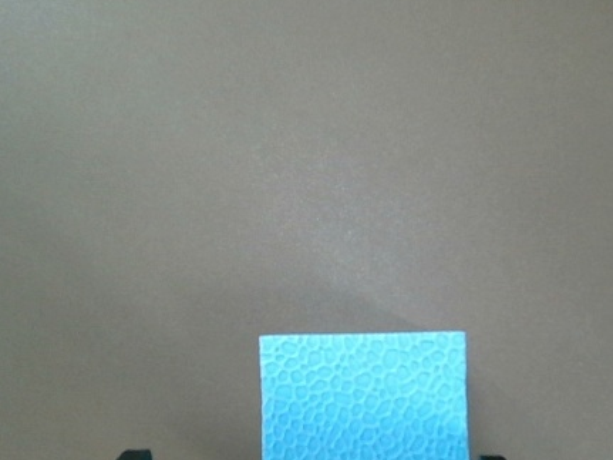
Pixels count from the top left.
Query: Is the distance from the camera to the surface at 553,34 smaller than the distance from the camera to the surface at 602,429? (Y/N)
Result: N
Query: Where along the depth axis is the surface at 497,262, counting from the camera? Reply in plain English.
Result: Relative to the camera, the surface at 497,262 sits at a depth of 8.4 inches.
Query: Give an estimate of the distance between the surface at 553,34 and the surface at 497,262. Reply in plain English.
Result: The surface at 553,34 and the surface at 497,262 sit about 4.1 inches from each other.
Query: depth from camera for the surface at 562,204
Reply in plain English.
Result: The camera's distance to the surface at 562,204 comes out to 8.4 inches.
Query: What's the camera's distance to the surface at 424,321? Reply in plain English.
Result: The z-distance from the camera to the surface at 424,321 is 8.3 inches.
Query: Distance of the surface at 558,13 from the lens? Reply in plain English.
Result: From the look of it, the surface at 558,13 is 9.2 inches from the camera.
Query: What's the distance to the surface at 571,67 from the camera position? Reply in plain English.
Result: The estimated depth of the surface at 571,67 from the camera is 9.0 inches.
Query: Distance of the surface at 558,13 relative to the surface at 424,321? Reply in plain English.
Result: A string stretched from the surface at 424,321 to the surface at 558,13 would measure 5.7 inches.
